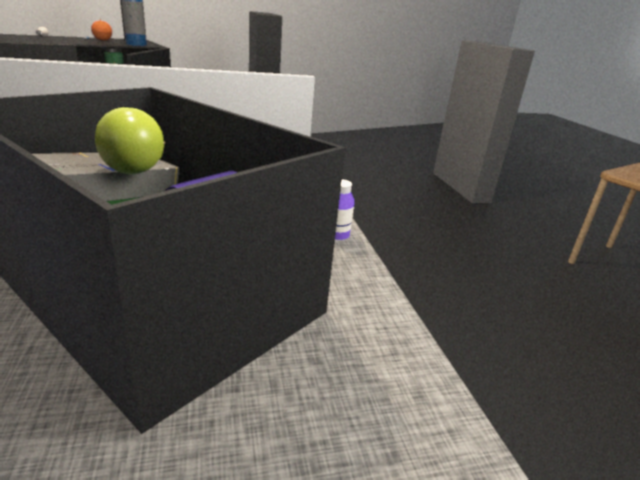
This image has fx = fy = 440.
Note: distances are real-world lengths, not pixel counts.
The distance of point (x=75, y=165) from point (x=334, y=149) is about 32 cm.
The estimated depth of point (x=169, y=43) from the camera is 300 cm.
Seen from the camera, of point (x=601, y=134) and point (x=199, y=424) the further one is point (x=601, y=134).
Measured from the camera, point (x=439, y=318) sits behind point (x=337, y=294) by 106 cm.
